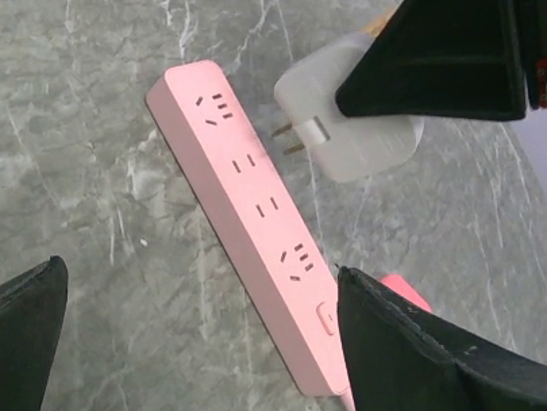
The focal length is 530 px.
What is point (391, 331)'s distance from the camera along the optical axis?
0.103 m

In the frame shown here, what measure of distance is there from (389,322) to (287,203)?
0.209m

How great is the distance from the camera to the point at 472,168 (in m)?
0.576

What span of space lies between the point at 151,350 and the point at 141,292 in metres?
0.029

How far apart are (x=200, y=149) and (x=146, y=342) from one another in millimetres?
105

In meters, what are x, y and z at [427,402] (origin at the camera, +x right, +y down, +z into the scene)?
(0.024, 0.031, 0.086)

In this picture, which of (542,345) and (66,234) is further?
(542,345)

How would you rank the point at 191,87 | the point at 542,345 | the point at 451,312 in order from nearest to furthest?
the point at 191,87 < the point at 451,312 < the point at 542,345

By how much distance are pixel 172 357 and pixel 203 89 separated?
0.147 metres

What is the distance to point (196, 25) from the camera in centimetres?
35.8

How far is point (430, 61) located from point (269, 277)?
0.135m

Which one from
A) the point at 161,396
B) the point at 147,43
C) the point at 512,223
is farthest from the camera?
the point at 512,223

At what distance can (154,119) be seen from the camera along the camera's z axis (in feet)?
0.993

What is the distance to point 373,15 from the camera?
550mm

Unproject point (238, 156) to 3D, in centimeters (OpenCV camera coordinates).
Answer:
(-2.0, -2.8, 29.9)

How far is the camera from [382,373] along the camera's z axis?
10.8 centimetres

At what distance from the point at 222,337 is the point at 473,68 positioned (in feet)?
0.576

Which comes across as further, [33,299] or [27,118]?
[27,118]

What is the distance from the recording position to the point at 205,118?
292 millimetres

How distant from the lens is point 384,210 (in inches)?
17.04

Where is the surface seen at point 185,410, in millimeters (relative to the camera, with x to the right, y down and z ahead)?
(-43, 99, 251)

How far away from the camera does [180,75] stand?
0.289m

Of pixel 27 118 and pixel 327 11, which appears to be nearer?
pixel 27 118
